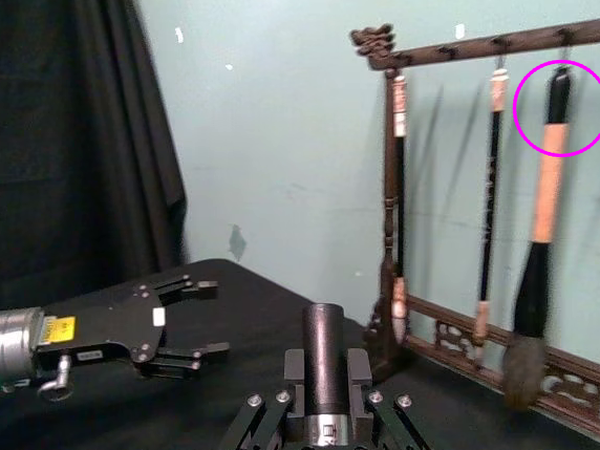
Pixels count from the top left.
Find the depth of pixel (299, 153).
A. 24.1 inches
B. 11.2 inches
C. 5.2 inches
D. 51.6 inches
A
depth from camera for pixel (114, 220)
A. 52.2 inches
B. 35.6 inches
B
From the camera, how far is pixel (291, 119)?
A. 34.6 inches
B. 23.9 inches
B
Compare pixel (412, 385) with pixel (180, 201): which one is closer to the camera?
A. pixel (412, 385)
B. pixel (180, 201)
A
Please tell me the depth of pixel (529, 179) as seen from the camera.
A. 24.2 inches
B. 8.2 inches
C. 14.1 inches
C
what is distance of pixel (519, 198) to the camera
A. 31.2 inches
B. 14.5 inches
B
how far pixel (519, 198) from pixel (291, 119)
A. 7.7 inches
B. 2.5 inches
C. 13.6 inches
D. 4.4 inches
C
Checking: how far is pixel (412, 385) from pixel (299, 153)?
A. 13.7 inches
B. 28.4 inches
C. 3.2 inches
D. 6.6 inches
A
